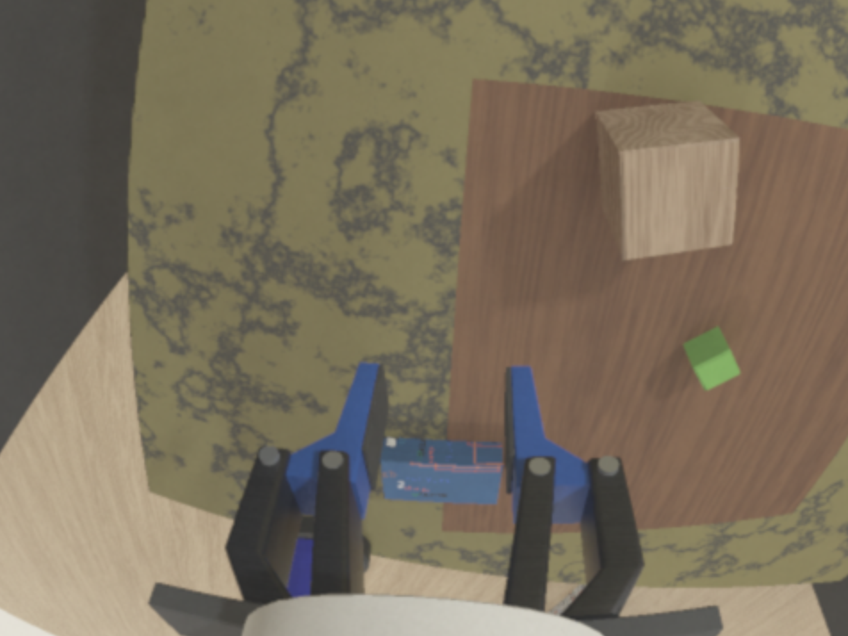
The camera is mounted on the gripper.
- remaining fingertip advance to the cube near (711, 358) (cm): 12.2
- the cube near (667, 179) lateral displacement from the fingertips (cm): right: 8.3
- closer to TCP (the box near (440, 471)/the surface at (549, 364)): surface at (549, 364)
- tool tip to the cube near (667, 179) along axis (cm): 9.3
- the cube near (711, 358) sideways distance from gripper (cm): right: 13.9
